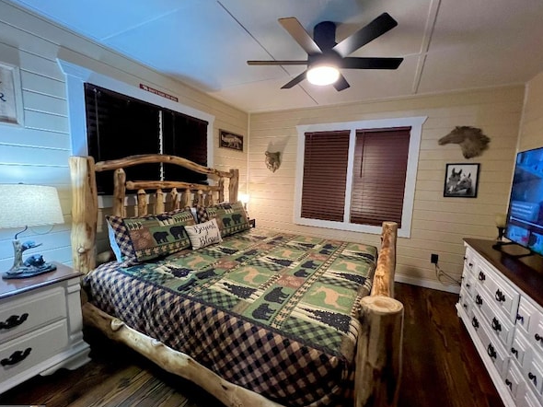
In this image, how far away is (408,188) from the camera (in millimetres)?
3185

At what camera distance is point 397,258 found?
335cm

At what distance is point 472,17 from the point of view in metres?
1.61

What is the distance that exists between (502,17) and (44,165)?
3.34m

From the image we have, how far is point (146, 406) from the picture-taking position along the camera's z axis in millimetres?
1460

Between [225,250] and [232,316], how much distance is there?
3.56 feet

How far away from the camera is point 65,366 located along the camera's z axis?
167cm

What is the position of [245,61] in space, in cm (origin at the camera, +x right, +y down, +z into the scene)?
(-24, -134, 233)

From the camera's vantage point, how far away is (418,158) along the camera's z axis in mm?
3118

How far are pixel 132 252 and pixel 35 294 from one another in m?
0.58

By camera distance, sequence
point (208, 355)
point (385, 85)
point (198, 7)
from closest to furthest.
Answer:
point (208, 355) < point (198, 7) < point (385, 85)

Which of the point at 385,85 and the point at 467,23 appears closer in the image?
the point at 467,23

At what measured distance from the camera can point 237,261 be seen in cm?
208

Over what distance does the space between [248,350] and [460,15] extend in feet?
7.87

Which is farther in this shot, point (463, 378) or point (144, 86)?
point (144, 86)

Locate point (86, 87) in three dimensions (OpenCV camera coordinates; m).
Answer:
(-1.53, -0.97, 2.06)

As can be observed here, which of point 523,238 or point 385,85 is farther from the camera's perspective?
point 385,85

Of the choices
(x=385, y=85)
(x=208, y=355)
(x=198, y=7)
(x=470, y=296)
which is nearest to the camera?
(x=208, y=355)

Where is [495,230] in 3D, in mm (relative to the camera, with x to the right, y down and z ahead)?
(2634, 321, 2830)

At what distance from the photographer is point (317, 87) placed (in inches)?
115

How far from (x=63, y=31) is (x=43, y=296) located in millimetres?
1946

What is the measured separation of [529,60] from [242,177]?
3522 mm

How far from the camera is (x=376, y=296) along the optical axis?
0.93 meters
